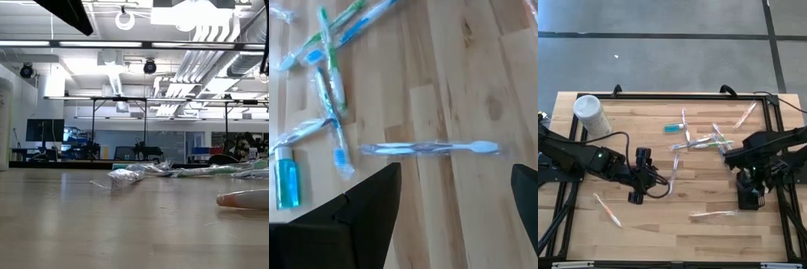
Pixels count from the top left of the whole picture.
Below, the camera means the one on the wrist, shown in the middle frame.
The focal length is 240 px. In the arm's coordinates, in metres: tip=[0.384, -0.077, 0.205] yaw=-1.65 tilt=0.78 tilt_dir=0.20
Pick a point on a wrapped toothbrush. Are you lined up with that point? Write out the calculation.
Wrapped toothbrush: at (431, 149)
Spot straight below the gripper: (489, 214)
Gap right in the image ≈ -0.064 m
Gap up in the image ≈ 0.079 m
Image right, in the arm's axes = (cos(yaw), sin(yaw)) = (cos(-1.65), sin(-1.65)) = (-0.079, -0.997)
Image up, in the arm's axes = (-sin(yaw), cos(yaw)) = (0.997, -0.079)
Move = gap right · image right + gap up · image up = -0.064 · (-0.079, -0.997) + 0.079 · (0.997, -0.079) = (0.084, 0.058) m
New position = tip + move = (0.384, -0.077) + (0.084, 0.058) = (0.468, -0.019) m
Distance to move = √(0.084² + 0.058²) = 0.102 m
Lined up (within 0.02 m)? 0.102 ≥ 0.02, so no
